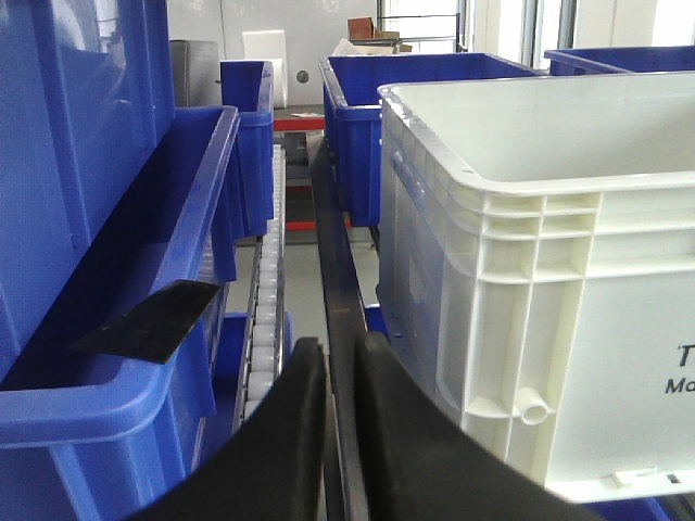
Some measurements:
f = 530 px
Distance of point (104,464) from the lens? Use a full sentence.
Along the camera's viewing axis, point (104,464) is 20.6 centimeters out.
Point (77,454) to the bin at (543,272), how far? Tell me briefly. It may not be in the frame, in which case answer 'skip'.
Straight-line distance, point (77,454) to the bin at (543,272): 21.9 centimeters.
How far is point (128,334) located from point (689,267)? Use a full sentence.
Going straight from point (128,334) to point (689,267) covers 26.5 centimeters.
